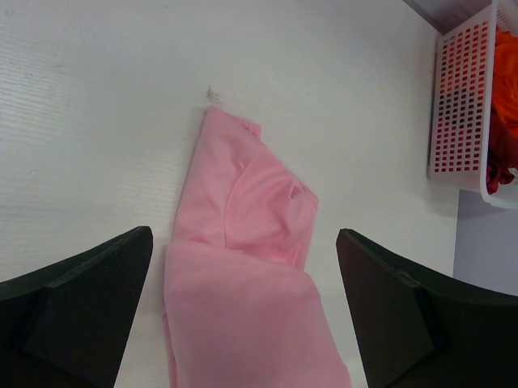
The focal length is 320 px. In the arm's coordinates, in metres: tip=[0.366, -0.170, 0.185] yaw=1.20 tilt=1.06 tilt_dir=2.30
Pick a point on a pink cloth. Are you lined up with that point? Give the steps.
Pink cloth: at (231, 262)
Where the gripper would land, going straight down: (134, 219)
Gap right in the image: about 0.067 m
Gap up in the image: about -0.038 m
Image right, in the arm's axes = (cos(yaw), sin(yaw)) = (cos(1.20), sin(1.20)) = (0.362, 0.932)
Image up, in the arm's axes = (-sin(yaw), cos(yaw)) = (-0.932, 0.362)
Move = gap right * image right + gap up * image up = 0.067 * (0.362, 0.932) + (-0.038) * (-0.932, 0.362) = (0.060, 0.049) m
Goal = tip + move = (0.366, -0.170) + (0.060, 0.049) = (0.426, -0.121) m
Length of the move = sqrt(0.060^2 + 0.049^2) = 0.077 m
Lined up (within 0.02 m)? 0.077 >= 0.02, so no
